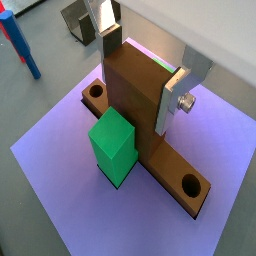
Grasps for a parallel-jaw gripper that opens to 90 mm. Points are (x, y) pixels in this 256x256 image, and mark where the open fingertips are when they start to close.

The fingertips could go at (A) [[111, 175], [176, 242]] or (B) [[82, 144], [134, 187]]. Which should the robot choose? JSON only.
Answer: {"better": "B", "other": "finger_hits_object"}

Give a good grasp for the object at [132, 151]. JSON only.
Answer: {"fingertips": [[83, 186], [142, 122]]}

